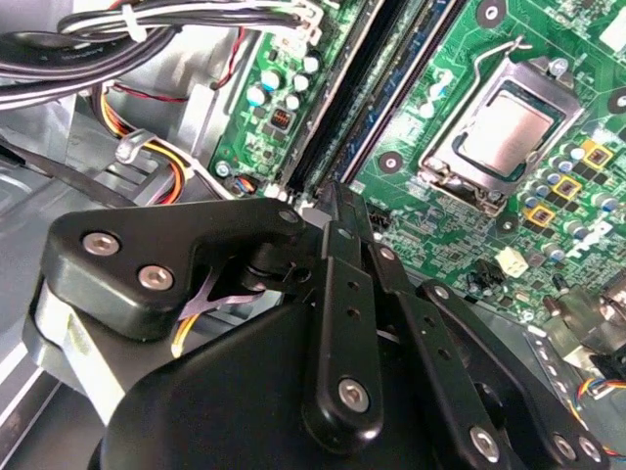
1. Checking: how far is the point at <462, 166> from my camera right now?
Approximately 188 mm.
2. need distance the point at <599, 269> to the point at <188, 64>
That's roughly 252 mm.
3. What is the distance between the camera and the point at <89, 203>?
The camera is 141 mm from the point at <89, 203>.
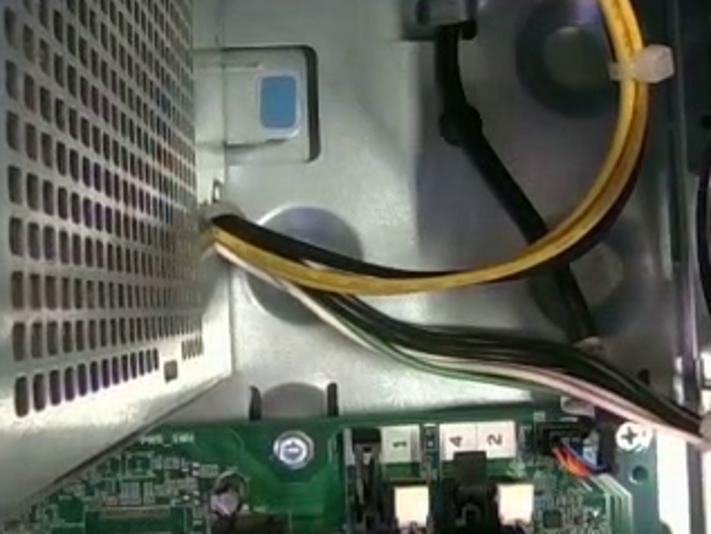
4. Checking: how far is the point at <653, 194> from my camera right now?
Approximately 204 mm.
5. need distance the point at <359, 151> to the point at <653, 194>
That's roughly 68 mm.
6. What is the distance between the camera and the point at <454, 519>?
The camera is 185 mm from the point at <454, 519>.
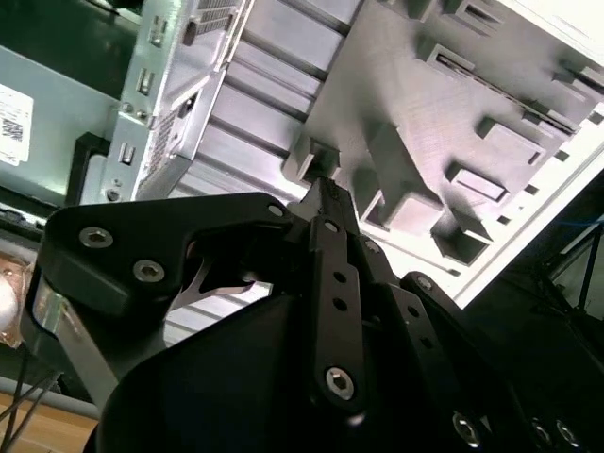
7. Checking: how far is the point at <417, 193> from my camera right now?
Approximately 214 mm.
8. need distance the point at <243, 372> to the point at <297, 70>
That's roughly 294 mm.
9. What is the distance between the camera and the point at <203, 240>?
The camera is 96 mm from the point at <203, 240>.
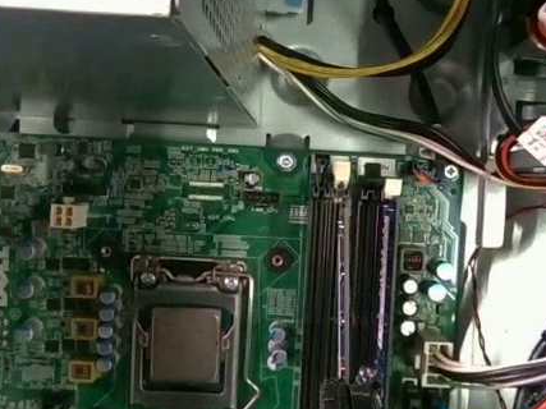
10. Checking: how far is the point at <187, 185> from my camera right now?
Approximately 226 mm.
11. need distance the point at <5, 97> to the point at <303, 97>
That's roughly 118 mm.
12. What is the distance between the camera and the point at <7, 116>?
The camera is 235 mm from the point at <7, 116>.
